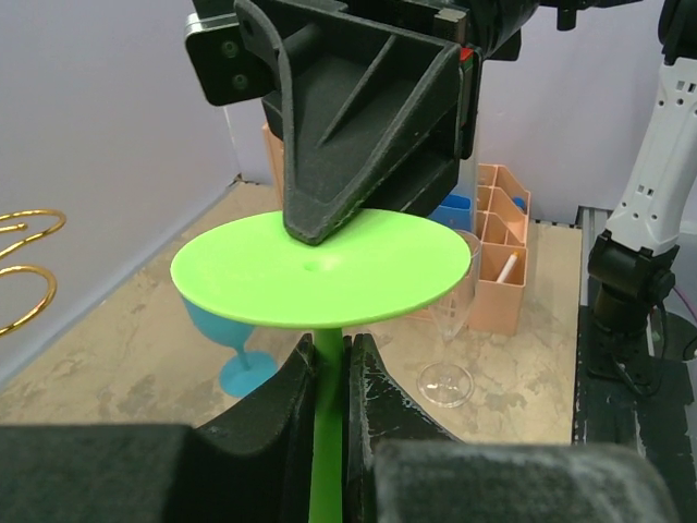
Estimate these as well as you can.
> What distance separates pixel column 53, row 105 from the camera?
around 67.6cm
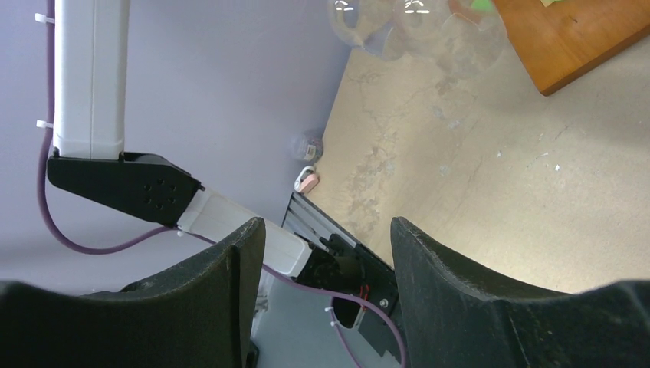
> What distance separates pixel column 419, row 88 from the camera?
around 55.5cm
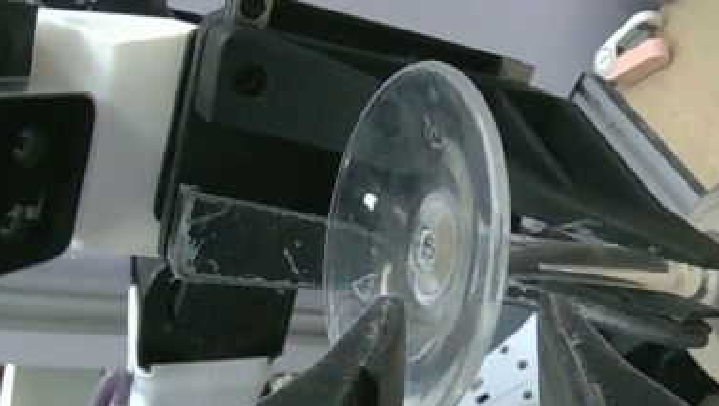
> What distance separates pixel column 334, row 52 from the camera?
around 19.2cm
